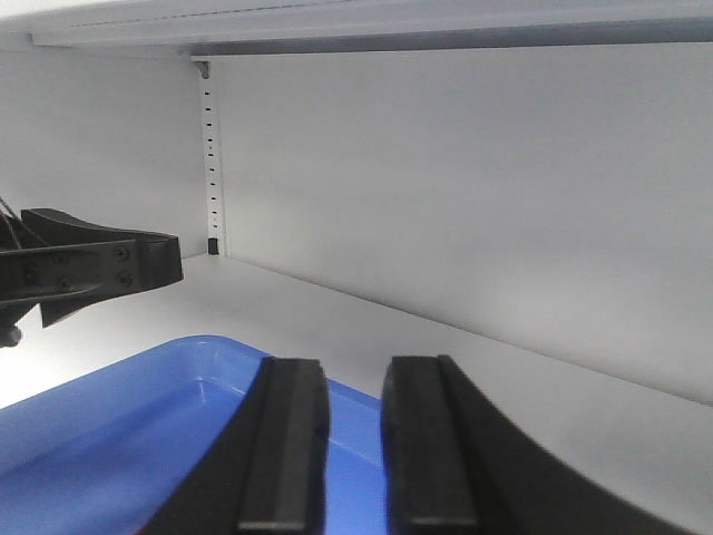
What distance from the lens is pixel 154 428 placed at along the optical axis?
38.4 centimetres

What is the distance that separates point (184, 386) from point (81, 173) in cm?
32.2

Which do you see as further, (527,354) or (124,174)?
(124,174)

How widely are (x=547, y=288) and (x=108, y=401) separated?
368mm

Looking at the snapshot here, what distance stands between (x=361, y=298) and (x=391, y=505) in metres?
0.555

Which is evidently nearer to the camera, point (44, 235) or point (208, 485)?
point (208, 485)

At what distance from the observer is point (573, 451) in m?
0.374

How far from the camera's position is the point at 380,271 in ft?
2.005

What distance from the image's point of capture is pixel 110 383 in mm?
394

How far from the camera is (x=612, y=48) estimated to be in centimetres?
42.5

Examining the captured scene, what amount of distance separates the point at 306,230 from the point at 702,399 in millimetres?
428

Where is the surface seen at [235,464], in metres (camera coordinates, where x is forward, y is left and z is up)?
(0.090, 0.019, -0.035)

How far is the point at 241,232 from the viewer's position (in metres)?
0.743

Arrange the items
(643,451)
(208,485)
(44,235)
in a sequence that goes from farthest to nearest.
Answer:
(643,451), (44,235), (208,485)

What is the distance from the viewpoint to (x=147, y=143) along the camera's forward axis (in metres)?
0.680

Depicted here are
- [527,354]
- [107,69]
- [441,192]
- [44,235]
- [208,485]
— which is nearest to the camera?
[208,485]

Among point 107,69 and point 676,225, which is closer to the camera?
point 676,225

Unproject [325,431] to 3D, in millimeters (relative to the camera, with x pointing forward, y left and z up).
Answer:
(102, 6, -34)

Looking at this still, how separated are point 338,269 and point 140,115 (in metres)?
0.302

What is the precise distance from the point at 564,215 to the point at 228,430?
429mm

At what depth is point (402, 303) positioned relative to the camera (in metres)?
0.600

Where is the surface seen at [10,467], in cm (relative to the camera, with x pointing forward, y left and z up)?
(34.0, 21.2, -13.4)

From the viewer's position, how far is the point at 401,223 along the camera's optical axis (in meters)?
0.580
